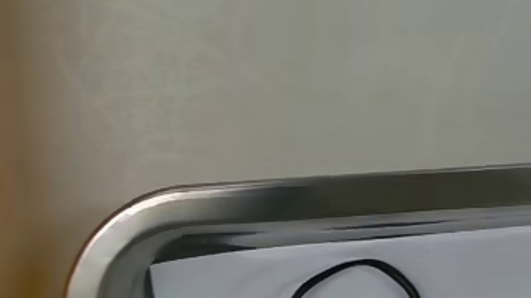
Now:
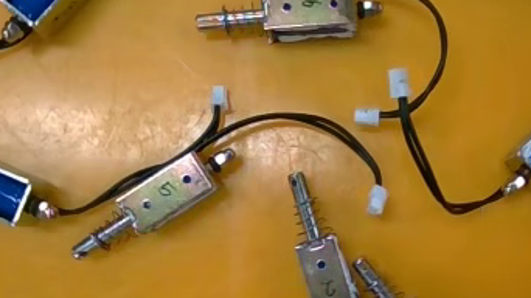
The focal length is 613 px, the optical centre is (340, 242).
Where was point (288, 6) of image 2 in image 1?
out of view
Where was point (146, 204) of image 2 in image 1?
out of view
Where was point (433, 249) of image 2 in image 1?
out of view
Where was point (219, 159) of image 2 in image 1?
out of view
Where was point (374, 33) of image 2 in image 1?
out of view
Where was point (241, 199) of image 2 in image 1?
out of view
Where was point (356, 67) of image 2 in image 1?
out of view
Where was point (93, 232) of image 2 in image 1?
out of view
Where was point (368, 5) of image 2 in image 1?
out of view
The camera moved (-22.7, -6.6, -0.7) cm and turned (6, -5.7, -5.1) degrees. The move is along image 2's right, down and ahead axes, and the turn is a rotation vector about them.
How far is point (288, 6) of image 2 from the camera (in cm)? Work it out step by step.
Match in image 1: out of view, so can't triangulate
Depth by eye ≈ 19.5 cm
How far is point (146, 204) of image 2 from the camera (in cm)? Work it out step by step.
Match in image 1: out of view, so can't triangulate
Depth by eye ≈ 19.4 cm
